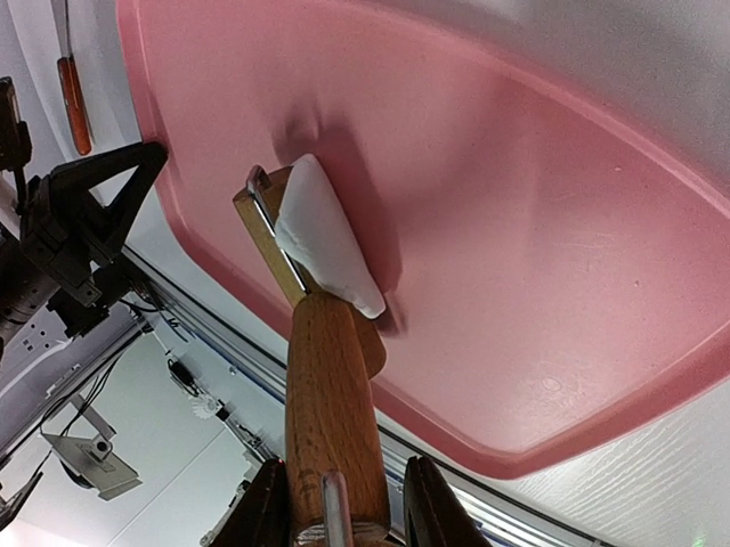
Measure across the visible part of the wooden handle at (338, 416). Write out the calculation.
True size ≈ 2.3 cm
Edge pixels: (287, 421), (373, 414)
Size in pixels = √((373 - 287)² + (421 - 414)²) = 86 px
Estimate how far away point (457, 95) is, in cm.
10.0
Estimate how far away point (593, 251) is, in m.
0.102
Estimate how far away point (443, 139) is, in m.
0.113
